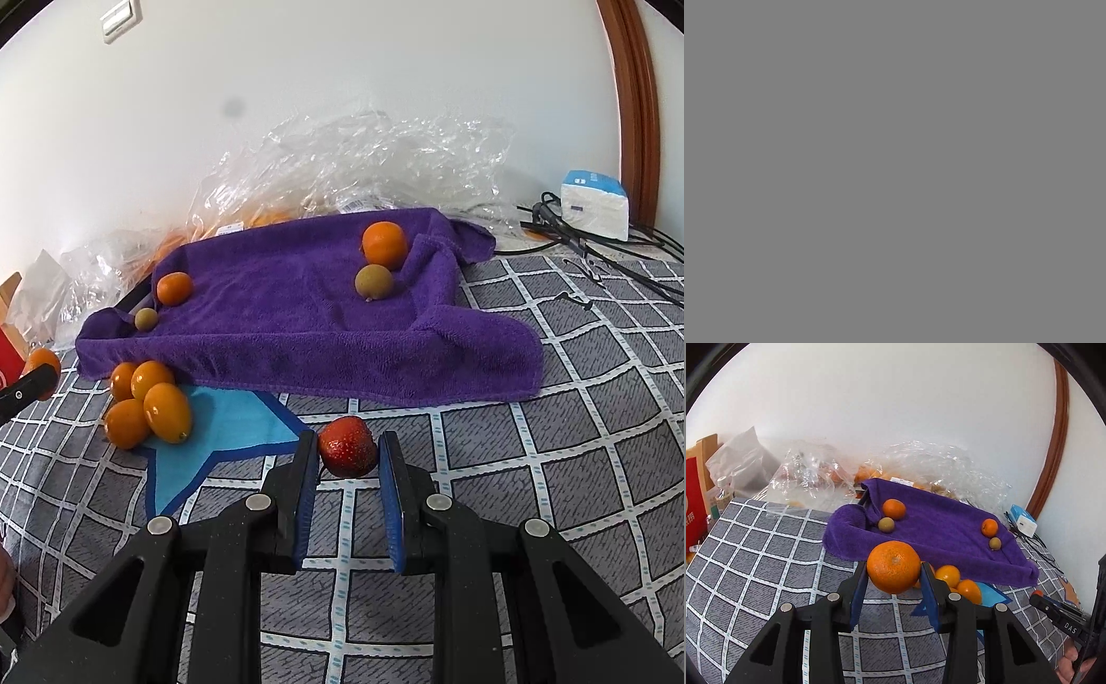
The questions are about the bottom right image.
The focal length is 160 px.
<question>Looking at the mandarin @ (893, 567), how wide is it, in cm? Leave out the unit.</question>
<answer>3.7</answer>
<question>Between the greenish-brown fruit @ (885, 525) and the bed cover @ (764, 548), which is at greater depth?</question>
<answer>greenish-brown fruit</answer>
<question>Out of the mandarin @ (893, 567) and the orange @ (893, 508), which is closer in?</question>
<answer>mandarin</answer>
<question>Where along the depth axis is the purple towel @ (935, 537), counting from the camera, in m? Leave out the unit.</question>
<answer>0.270</answer>
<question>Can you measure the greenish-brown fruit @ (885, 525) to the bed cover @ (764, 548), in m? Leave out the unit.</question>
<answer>0.176</answer>
